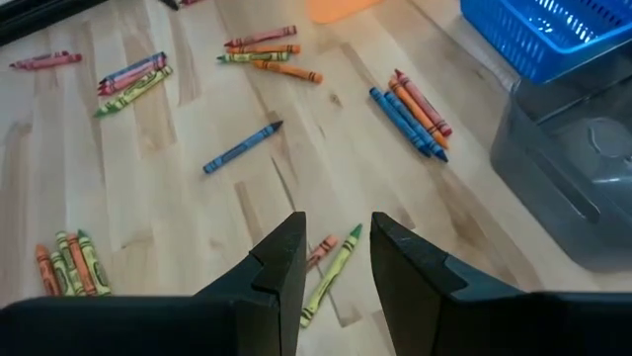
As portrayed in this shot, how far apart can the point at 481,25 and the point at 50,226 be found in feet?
1.60

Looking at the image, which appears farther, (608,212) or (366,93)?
(366,93)

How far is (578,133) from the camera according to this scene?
269 millimetres

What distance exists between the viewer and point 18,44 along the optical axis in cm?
48.9

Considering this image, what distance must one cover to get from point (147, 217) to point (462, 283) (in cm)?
31.3

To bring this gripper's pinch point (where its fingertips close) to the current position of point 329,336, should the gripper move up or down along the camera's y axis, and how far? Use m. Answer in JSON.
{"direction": "down", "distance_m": 0.100}

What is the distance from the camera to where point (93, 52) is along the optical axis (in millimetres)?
446

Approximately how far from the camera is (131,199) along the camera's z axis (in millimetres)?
323

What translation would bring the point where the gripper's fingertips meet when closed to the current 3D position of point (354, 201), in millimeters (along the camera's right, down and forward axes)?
(23, 3, 170)

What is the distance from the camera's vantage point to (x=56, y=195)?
0.34 meters

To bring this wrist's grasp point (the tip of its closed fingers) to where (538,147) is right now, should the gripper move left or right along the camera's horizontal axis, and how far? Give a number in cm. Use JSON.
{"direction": "right", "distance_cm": 13.1}

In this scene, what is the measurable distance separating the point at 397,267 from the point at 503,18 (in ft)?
0.99

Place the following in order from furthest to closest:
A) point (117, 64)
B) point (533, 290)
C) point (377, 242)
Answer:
point (117, 64), point (533, 290), point (377, 242)

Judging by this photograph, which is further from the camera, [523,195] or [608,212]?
[523,195]

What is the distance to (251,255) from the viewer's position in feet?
0.24

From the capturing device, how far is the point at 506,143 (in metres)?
0.23

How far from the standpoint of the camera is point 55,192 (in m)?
0.34

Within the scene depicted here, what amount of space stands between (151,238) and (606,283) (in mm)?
363

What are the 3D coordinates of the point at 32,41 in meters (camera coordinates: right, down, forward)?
(-0.432, -0.205, 0.487)

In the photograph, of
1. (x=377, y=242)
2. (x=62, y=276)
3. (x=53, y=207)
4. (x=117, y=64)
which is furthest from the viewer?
(x=117, y=64)

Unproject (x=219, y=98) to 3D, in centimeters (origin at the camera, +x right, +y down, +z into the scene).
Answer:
(-10.7, -8.7, 36.3)

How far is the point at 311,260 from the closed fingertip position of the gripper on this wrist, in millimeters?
160

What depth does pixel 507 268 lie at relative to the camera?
235 millimetres

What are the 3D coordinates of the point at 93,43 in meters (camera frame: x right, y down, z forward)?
(-0.318, -0.190, 0.457)

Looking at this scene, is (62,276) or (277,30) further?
(277,30)

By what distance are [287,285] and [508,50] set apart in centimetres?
33.7
